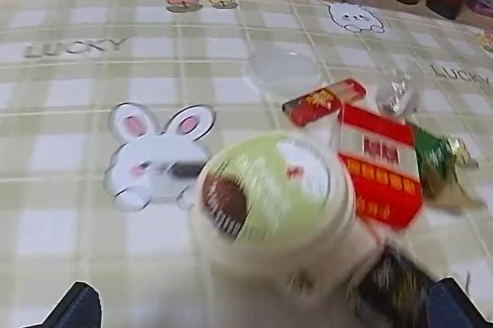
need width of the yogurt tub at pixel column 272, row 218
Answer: Approx. 8.3 cm
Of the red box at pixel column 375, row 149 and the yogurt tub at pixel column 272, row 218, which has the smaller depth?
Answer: The yogurt tub
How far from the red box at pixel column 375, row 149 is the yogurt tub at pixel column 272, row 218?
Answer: Approx. 9.4 cm
